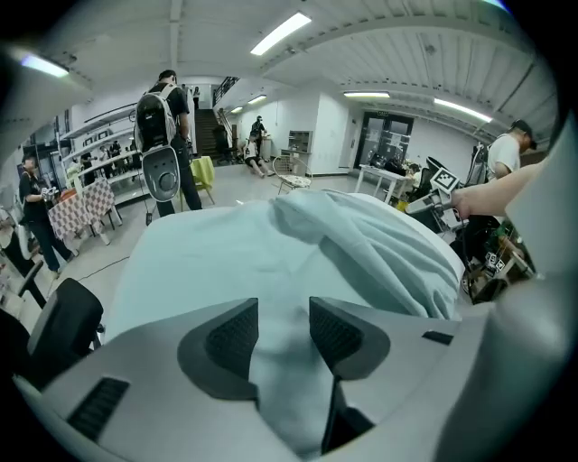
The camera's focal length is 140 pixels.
(1) please estimate depth for the surface at <243, 164>
Solution: 3.53 meters
(2) please estimate depth for the surface at <239, 193>
Solution: 2.41 meters
(3) please estimate depth for the surface at <384, 152>
Solution: 3.94 meters
(4) please estimate depth for the surface at <333, 152>
Solution: 3.92 meters
